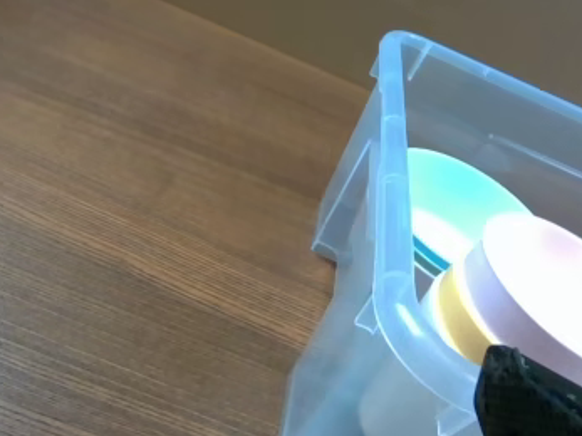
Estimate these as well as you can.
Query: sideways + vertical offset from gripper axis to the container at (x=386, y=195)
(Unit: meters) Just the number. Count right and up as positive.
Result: [0.063, -0.024]
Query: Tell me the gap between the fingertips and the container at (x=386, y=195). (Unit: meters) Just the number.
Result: 0.130
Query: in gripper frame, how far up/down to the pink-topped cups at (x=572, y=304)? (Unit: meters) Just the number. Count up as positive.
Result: -0.052
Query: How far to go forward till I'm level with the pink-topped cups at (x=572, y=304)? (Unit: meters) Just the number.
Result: 0.082
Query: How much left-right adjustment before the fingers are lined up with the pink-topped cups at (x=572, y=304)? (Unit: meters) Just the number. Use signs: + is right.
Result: 0.126
